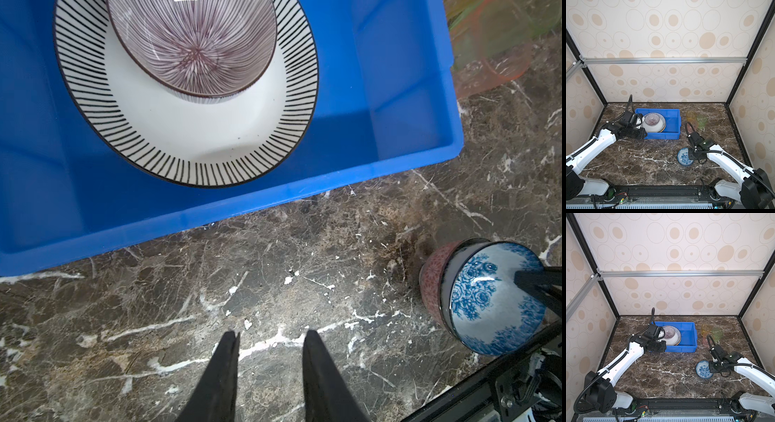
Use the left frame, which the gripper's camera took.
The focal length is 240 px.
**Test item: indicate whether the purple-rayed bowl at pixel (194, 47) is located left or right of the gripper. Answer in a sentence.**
The side of the gripper that the purple-rayed bowl at pixel (194, 47) is on is the left.

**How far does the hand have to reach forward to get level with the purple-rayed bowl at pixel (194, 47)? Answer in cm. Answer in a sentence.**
Along the gripper's pointing direction, the purple-rayed bowl at pixel (194, 47) lies ahead of the fingertips by 18.0 cm.

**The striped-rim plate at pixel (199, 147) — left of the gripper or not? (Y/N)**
Y

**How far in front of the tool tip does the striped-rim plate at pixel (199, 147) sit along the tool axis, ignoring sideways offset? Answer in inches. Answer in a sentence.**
In the gripper's forward direction, the gap from the tips to the striped-rim plate at pixel (199, 147) measures 6.1 in.

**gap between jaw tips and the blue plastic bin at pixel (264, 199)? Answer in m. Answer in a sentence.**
Right now, the blue plastic bin at pixel (264, 199) is 0.092 m from the gripper tips.

